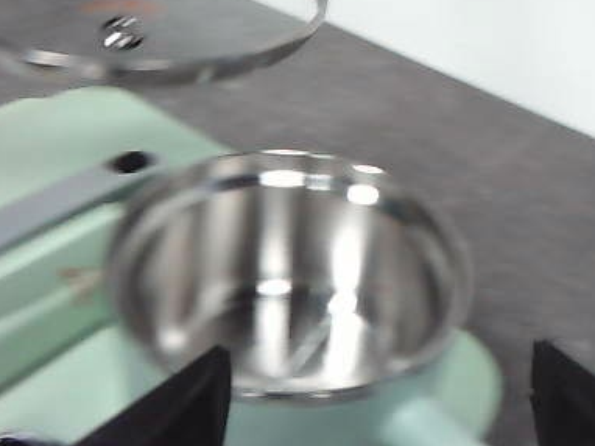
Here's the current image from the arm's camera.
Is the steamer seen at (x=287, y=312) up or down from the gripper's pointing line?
down

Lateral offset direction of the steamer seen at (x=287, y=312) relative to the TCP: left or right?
left

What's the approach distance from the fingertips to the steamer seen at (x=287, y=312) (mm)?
221

